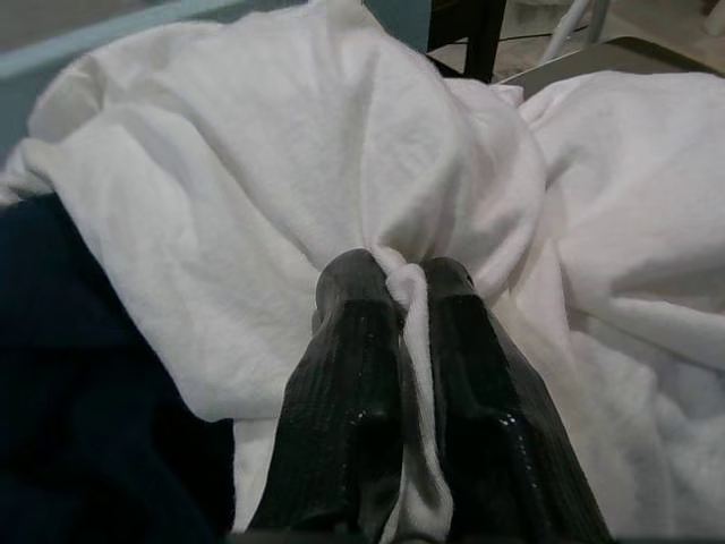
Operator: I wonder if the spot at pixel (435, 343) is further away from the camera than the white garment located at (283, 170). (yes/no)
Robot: no
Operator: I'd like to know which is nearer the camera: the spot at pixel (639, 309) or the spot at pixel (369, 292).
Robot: The spot at pixel (369, 292) is nearer.
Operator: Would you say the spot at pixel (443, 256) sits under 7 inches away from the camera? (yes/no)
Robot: yes
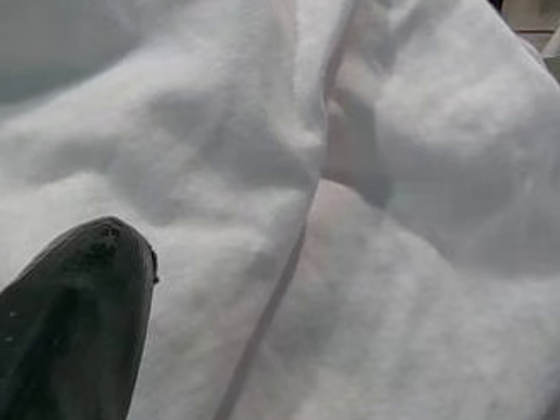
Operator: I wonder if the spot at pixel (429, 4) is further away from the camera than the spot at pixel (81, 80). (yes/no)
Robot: yes
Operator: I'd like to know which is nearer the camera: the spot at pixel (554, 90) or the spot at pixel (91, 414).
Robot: The spot at pixel (91, 414) is nearer.
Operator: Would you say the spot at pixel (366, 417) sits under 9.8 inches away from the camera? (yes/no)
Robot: yes
